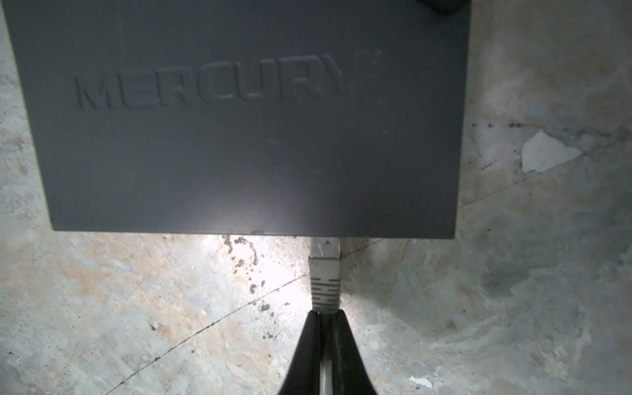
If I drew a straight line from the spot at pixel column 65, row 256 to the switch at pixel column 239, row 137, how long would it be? 138 millimeters.
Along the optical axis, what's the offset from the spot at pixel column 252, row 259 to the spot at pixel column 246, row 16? -41 millimeters.
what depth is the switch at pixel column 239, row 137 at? 77 millimeters.
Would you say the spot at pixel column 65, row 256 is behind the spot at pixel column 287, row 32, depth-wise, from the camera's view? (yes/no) Yes.
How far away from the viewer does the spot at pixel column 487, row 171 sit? 92 millimeters.
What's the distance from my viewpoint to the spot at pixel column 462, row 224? 96 millimeters.
